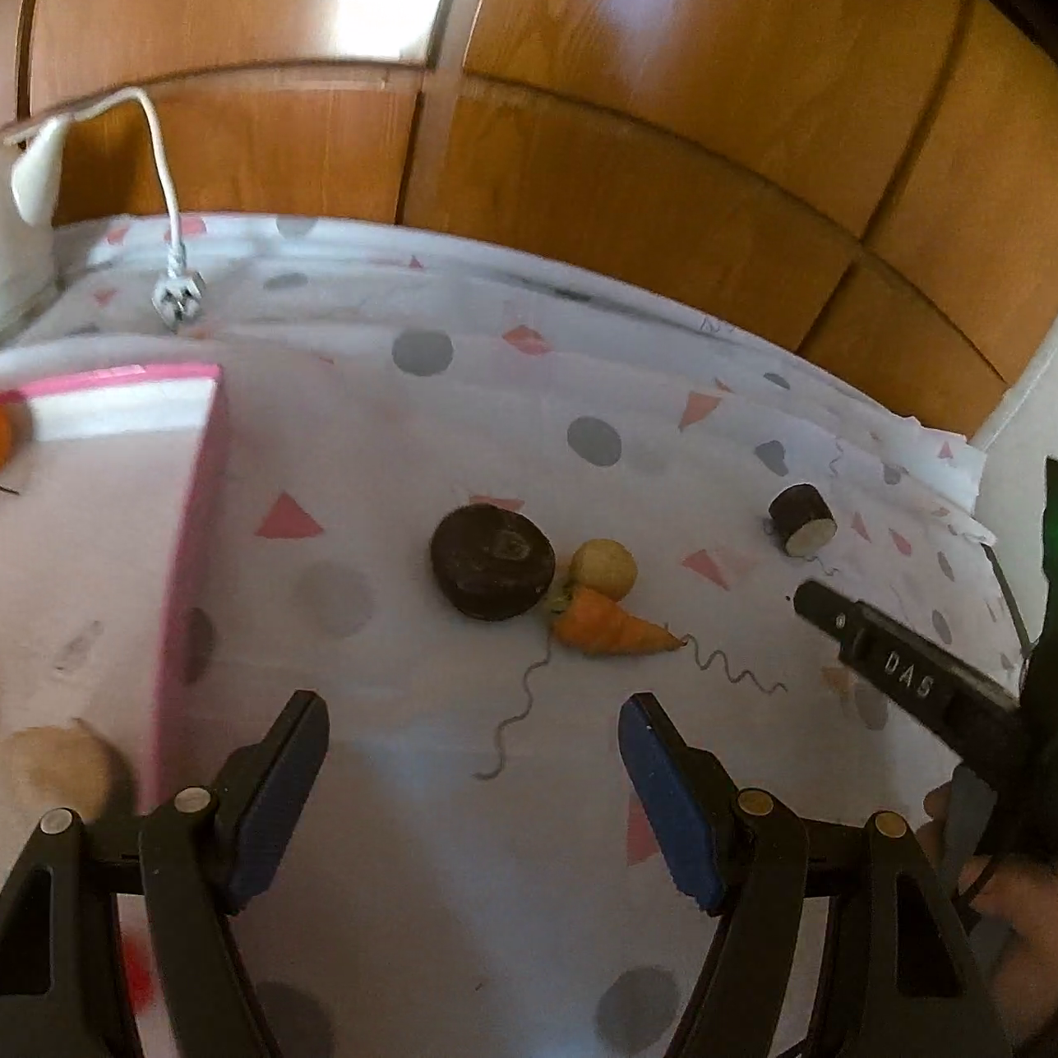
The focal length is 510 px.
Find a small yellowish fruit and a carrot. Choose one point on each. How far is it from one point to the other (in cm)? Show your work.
Small yellowish fruit: at (602, 565), depth: about 17.9 cm
Carrot: at (593, 626), depth: about 16.6 cm
Difference across the image: about 2.1 cm
Depth difference = 17.9 - 16.6 = 1.3 cm
Distance = sqrt(difference across the image^2 + depth difference^2) = sqrt(2.1^2 + 1.3^2) = 2.5 cm
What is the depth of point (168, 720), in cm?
10.6
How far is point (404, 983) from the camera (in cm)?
9.8
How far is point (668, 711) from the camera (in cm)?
16.9
